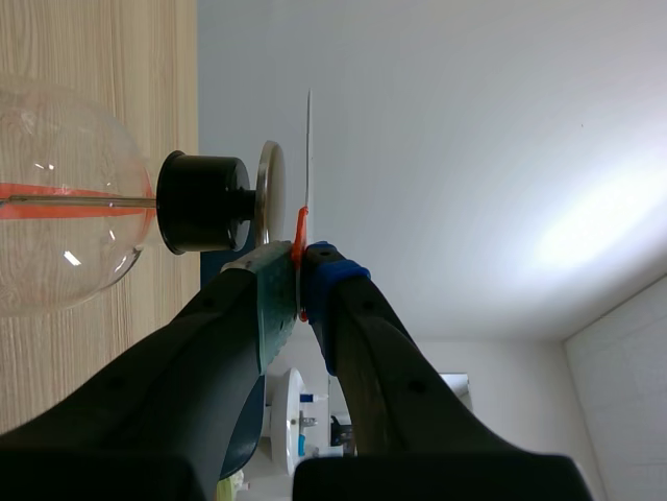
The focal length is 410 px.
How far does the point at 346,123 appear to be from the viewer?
1.247 m

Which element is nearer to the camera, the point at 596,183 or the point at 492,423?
the point at 596,183

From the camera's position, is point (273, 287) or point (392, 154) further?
point (392, 154)

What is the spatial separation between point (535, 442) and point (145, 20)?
288.8 centimetres

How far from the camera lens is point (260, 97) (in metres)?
1.147

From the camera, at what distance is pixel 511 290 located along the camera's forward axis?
2.149 meters

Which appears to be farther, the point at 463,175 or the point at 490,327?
the point at 490,327

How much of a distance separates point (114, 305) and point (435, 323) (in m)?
2.358

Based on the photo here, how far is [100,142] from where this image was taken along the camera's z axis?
6.06 inches

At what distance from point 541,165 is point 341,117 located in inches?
28.36

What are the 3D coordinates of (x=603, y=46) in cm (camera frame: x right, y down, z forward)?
(68.6, -52.3, 104.4)

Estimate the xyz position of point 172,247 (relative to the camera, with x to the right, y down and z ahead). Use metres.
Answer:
(-0.062, 0.000, 0.151)

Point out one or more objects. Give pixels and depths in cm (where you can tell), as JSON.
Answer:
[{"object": "round glass bulb", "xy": [52, 235]}, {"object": "metal cap", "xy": [268, 194], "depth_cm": 14.1}, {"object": "black stopper", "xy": [203, 201], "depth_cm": 14.3}]

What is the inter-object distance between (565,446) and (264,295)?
2993mm

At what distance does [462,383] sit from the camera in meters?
2.653

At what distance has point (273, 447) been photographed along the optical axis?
88.27 inches

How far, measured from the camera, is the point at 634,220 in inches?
64.62

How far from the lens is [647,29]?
101.1 centimetres
